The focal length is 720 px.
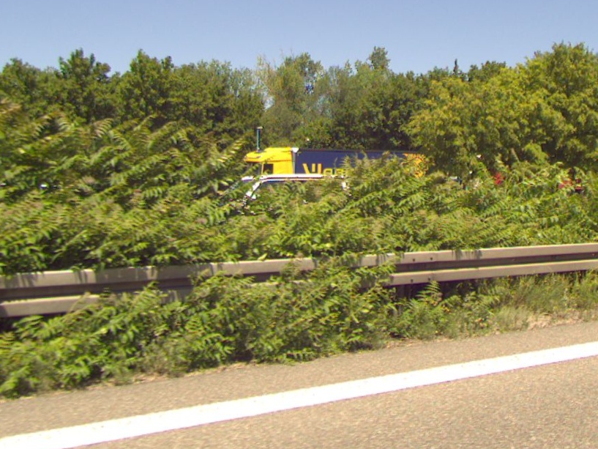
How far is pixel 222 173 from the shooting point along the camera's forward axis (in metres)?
7.34

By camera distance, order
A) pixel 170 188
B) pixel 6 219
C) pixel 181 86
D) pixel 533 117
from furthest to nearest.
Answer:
pixel 181 86 → pixel 533 117 → pixel 170 188 → pixel 6 219

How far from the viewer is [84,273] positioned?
18.2 feet

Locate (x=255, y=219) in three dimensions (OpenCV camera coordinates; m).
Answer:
(-0.41, -0.05, 6.92)

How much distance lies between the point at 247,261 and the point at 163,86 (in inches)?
2305

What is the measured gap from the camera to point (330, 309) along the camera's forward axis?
6.19 metres

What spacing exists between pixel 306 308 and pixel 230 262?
73cm

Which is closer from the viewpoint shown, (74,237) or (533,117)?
(74,237)

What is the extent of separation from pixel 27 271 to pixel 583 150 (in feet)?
137

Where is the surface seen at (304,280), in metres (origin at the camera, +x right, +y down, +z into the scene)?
(0.04, 0.45, 6.24)

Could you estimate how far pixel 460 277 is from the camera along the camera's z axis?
8100 millimetres

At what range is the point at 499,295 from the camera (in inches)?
310

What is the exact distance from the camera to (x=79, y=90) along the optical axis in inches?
2224

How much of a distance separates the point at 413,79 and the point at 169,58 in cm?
2863

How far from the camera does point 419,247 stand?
707cm

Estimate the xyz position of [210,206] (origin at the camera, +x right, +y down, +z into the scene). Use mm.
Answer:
(-807, -166, 6584)

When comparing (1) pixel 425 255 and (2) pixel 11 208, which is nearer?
(2) pixel 11 208

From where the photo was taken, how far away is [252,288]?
5.81 m

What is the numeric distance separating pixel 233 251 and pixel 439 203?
3.22 m

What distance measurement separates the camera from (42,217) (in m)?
5.70

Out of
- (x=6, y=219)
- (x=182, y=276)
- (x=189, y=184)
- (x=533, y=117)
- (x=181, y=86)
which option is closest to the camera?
(x=6, y=219)

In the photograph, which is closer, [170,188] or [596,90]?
[170,188]

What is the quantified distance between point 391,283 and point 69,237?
12.0ft
